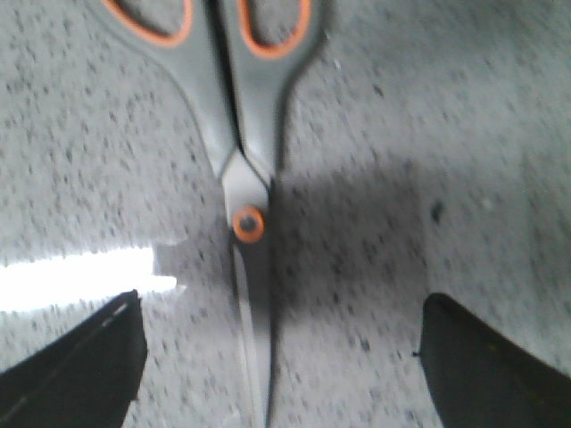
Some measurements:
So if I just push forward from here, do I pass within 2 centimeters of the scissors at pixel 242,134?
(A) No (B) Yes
(A) No
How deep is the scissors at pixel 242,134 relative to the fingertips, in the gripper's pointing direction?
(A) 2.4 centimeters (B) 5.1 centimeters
(B) 5.1 centimeters
